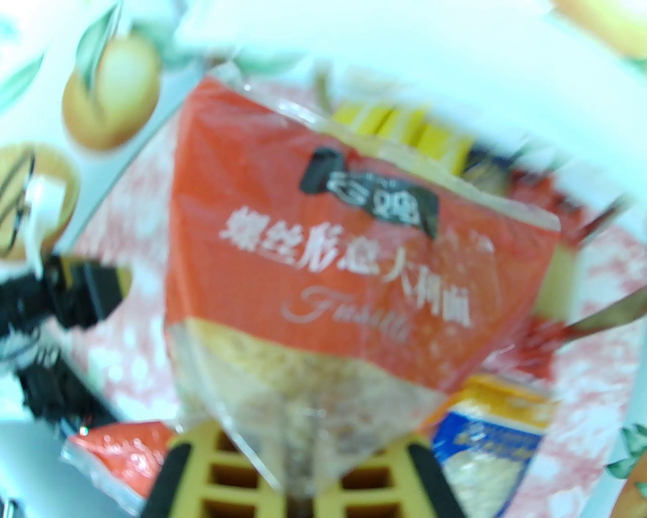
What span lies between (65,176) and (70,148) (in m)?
0.061

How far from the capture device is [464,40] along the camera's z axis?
0.546 ft

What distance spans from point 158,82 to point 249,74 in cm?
22.5

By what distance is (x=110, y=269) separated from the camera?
27.8cm

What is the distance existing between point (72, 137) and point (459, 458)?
2.842 ft

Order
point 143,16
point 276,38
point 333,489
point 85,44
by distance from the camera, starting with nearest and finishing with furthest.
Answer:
point 333,489 < point 276,38 < point 85,44 < point 143,16

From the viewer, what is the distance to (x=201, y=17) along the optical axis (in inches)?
8.48

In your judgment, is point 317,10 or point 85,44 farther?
point 85,44

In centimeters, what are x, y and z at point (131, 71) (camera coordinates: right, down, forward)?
(-38.2, -38.5, 59.7)

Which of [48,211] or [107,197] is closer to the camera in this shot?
[48,211]

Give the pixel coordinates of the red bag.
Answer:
(354,283)

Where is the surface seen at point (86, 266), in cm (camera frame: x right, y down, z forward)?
(-19.6, 1.9, 25.7)

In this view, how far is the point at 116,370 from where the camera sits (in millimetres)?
458

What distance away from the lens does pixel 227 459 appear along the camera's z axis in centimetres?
5.6

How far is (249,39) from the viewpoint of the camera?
193 millimetres

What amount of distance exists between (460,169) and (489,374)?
0.288 metres

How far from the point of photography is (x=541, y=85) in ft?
0.492

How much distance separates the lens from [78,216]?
646 mm
